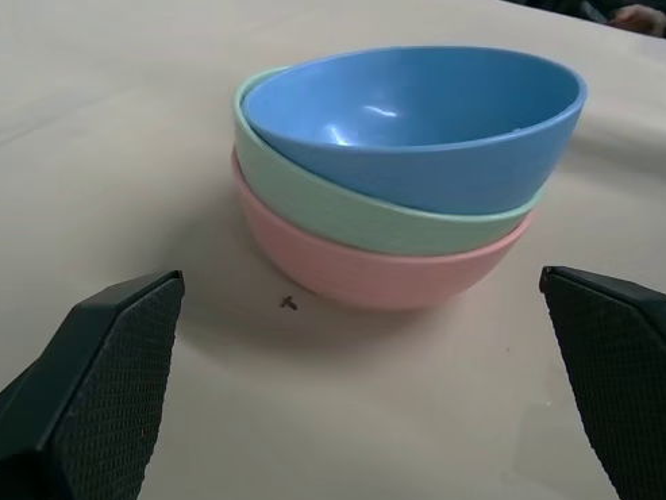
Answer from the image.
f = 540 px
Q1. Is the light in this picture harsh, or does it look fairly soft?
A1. The light looks fairly soft, with gentle shadows on the surface.

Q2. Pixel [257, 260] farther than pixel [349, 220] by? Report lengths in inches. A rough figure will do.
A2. 3 inches.

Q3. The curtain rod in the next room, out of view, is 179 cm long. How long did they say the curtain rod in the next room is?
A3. 179 cm

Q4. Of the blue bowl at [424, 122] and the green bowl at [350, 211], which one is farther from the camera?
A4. The blue bowl.

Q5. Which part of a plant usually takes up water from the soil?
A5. The roots

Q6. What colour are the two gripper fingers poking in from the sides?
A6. Black

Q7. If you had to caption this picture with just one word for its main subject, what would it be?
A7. Bowls

